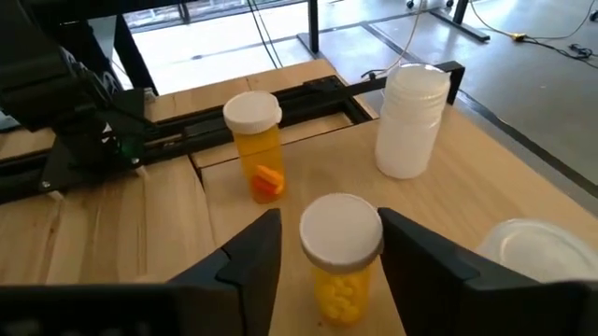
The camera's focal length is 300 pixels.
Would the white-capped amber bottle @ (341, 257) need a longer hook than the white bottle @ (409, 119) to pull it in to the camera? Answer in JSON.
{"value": "no"}
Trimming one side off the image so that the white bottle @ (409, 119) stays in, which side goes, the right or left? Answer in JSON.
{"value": "left"}
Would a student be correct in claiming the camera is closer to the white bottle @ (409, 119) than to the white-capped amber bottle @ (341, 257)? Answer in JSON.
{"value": "no"}
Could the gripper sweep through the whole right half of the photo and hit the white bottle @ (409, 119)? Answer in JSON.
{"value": "yes"}
